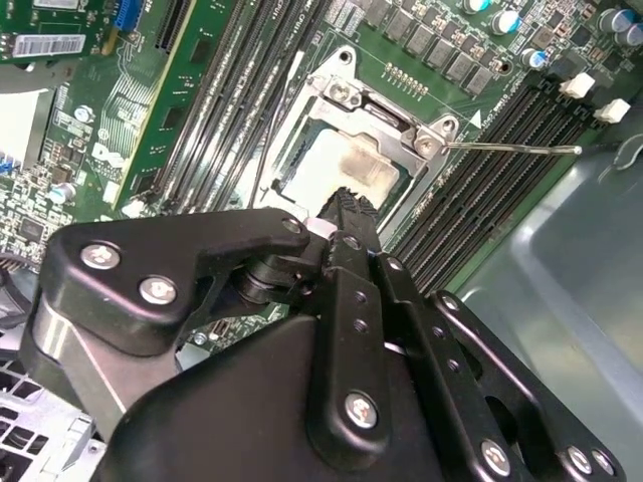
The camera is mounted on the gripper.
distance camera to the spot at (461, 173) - 19.1cm
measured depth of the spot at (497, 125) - 18.1cm
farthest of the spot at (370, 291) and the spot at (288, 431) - the spot at (370, 291)
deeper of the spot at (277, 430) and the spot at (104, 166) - the spot at (104, 166)
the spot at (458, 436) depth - 6.7cm
